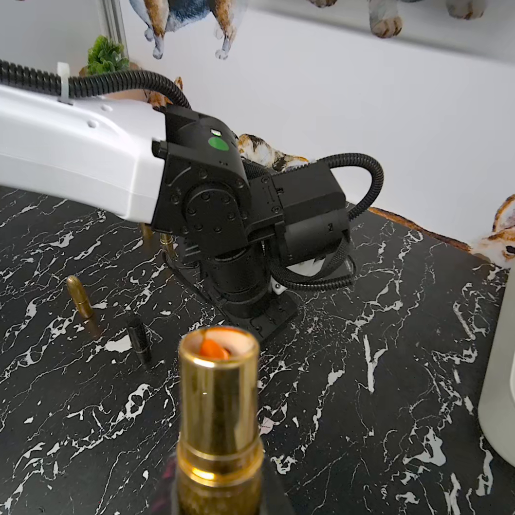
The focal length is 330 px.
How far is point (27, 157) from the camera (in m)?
0.178
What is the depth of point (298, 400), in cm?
39.6
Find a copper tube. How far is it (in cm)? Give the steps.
Location: (220, 450)
Edges: (176, 450), (263, 450)
Apparent span = 263 - 176 = 87 px
Physical span ~ 1.8 cm
Distance = focal length * physical span / apparent span = 330 * 1.8 / 87 = 6.8 cm
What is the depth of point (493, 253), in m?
0.560
